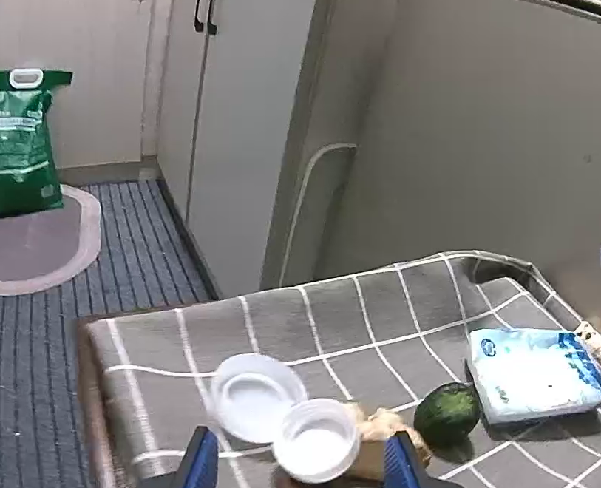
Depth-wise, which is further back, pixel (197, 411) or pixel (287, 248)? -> pixel (287, 248)
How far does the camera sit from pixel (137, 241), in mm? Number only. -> 1109
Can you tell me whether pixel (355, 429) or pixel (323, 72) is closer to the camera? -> pixel (355, 429)
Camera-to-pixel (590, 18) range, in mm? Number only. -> 264
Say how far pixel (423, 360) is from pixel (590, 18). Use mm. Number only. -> 288
